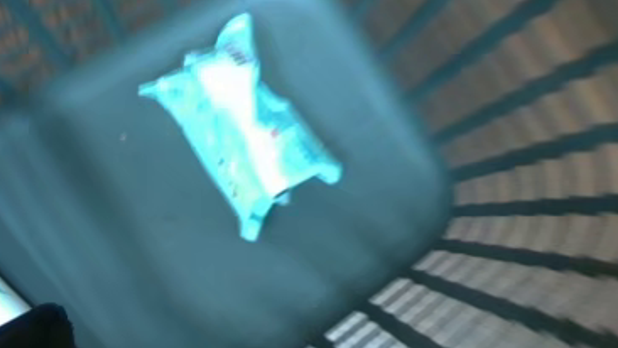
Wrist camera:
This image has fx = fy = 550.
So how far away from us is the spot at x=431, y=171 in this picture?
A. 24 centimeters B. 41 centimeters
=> B. 41 centimeters
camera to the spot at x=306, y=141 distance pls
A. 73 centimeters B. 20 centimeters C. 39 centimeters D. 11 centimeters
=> C. 39 centimeters
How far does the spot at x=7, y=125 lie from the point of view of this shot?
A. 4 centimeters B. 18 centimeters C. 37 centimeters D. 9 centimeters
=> C. 37 centimeters
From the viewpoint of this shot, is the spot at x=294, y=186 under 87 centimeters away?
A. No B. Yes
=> B. Yes
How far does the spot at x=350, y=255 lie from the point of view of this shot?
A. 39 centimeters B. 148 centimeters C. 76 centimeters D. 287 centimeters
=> A. 39 centimeters
